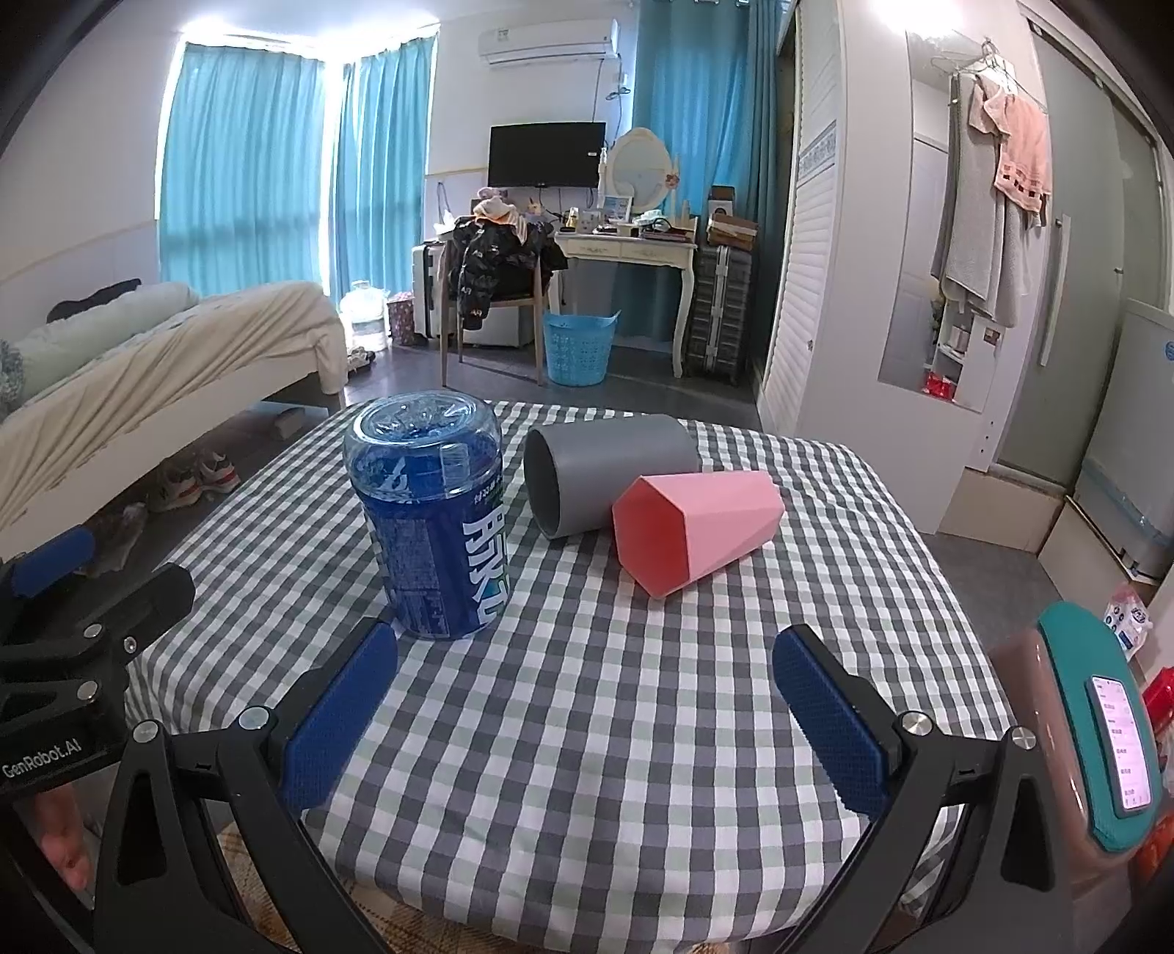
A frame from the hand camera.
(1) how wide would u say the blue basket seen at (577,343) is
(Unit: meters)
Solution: 0.298 meters
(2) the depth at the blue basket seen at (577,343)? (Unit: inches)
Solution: 77.4 inches
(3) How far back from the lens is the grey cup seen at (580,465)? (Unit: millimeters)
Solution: 260 millimeters
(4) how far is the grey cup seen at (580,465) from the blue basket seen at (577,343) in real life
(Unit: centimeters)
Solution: 183.0 centimeters
